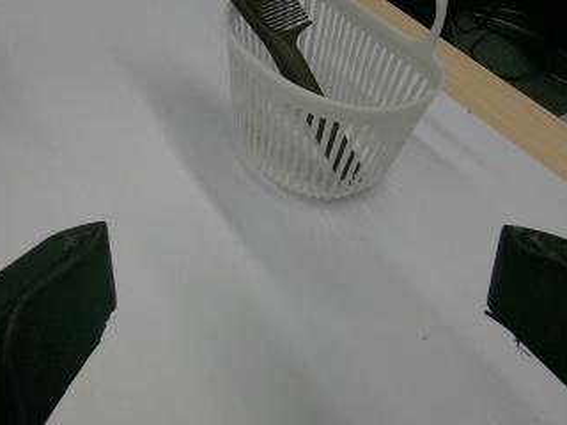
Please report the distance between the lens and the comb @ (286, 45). ~0.245 metres
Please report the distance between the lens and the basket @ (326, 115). ~0.203 metres
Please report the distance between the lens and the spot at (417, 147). ~0.314 metres
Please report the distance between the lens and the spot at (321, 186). ~0.260 metres
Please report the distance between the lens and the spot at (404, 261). ~0.257 metres
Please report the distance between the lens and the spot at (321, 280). ~0.245 metres
